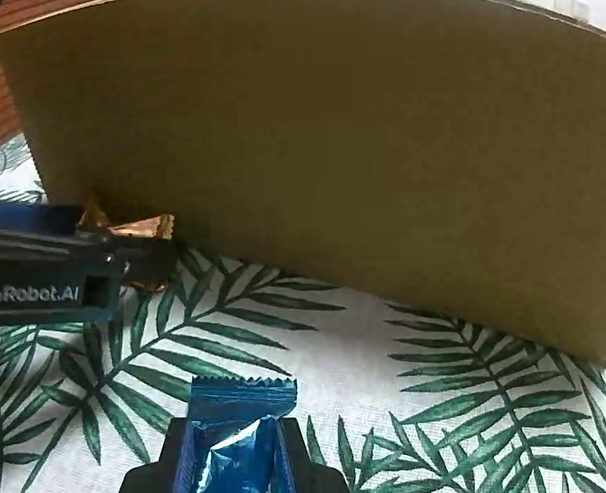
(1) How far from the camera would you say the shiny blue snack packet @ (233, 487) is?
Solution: 9.3 cm.
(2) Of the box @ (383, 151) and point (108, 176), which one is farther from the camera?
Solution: Point (108, 176).
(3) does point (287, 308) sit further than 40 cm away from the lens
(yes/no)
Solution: No.
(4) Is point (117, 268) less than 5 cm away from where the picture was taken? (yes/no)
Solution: No.
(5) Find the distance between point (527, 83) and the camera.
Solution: 10.8 cm.
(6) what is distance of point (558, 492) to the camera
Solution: 11.0 cm.
